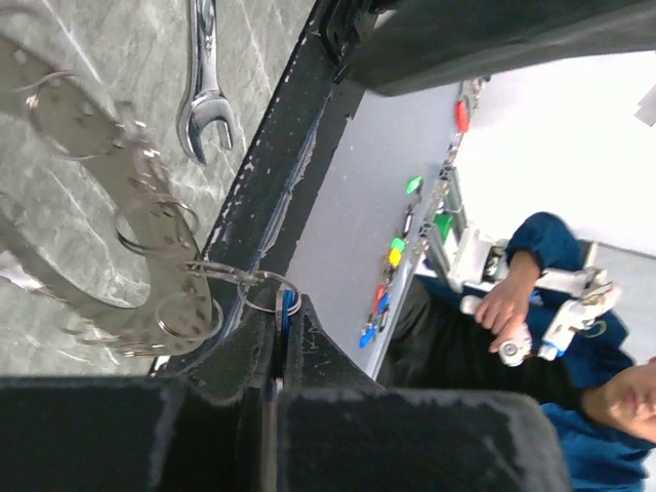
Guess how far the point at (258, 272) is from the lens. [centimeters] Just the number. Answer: 39.4
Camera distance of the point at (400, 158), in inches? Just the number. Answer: 25.4
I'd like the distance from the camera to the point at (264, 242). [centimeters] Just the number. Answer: 39.9
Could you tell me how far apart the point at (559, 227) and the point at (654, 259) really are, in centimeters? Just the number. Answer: 168.0
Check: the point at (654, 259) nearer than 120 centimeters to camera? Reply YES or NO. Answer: NO.
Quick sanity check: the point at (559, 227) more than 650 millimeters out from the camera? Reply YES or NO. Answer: YES.
